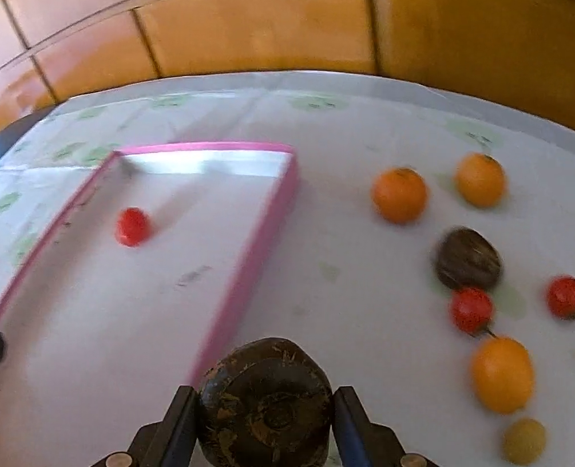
Work out how far the dark brown wrinkled fruit seen at (267, 416) is from the point at (456, 63). I need it in cm.

Roughly 44.1 cm.

Work out how far the point at (181, 336) is from the point at (337, 460). I need it in cm.

Roughly 11.4 cm.

Work out how far the point at (429, 212) is from the point at (391, 78). I need it in cm.

Roughly 26.9 cm.

Work out how far the point at (36, 416) is from the point at (219, 319). I need it in cm.

Roughly 14.9 cm.

Which is the far one, the dark brown wrinkled fruit seen at (267, 416) or the point at (456, 63)?

The point at (456, 63) is the farther one.

closest to cam between the point at (36, 416) and the point at (337, 460)?

The point at (337, 460), I think.

Out of the point at (429, 212) and the point at (391, 78), which is closer in?

Looks like the point at (429, 212).

what is distance of the point at (181, 336) to the camera
I need it in cm.

19.5 cm from the camera.

